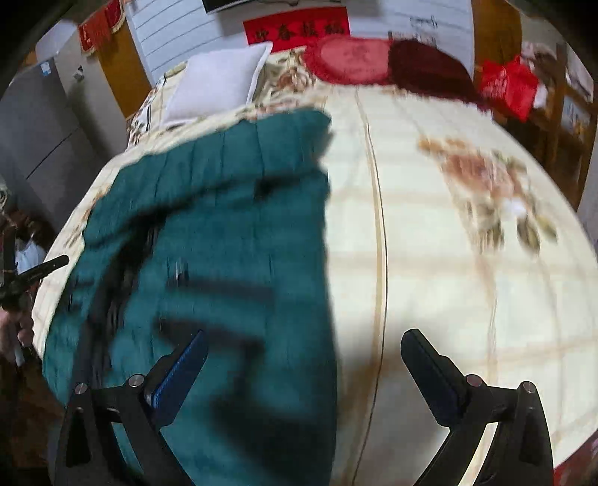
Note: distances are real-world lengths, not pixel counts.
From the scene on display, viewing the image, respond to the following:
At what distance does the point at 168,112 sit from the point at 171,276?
87.6cm

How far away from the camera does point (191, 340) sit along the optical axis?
0.090 metres

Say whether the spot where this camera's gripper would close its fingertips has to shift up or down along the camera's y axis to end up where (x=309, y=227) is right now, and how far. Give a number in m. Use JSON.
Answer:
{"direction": "up", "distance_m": 0.071}

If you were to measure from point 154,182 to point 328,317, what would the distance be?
0.276 m

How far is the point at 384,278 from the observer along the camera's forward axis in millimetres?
189

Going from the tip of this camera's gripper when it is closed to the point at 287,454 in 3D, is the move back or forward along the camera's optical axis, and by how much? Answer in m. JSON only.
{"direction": "back", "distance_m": 0.028}

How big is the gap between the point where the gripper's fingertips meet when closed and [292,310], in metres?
0.033

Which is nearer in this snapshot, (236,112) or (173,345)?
(173,345)

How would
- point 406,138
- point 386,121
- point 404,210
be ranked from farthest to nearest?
point 386,121 > point 406,138 > point 404,210

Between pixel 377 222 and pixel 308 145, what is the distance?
5.51 inches

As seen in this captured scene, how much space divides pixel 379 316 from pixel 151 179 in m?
0.321

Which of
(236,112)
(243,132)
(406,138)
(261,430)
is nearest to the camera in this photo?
(261,430)

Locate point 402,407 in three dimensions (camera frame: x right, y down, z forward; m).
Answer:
(0.071, 0.099, 0.128)

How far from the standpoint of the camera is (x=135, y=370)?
0.139m

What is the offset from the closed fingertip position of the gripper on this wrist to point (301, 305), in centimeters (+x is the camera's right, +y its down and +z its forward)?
(-0.1, -0.8, 3.3)

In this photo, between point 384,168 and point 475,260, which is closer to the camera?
point 475,260

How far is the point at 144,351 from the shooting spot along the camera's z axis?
149 millimetres

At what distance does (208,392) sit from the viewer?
12.8cm

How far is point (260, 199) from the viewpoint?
24.3cm

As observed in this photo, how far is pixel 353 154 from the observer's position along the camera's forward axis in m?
0.312

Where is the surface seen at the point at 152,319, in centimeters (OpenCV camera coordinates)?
(-13.1, 4.7, 16.9)

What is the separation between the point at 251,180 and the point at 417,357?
234mm

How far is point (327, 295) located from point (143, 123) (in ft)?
3.902

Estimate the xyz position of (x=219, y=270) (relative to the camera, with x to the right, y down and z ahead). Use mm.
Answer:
(-72, 4, 193)

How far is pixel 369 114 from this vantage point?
16.27 inches

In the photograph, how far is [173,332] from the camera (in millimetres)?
160

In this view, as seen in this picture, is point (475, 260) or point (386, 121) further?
point (386, 121)
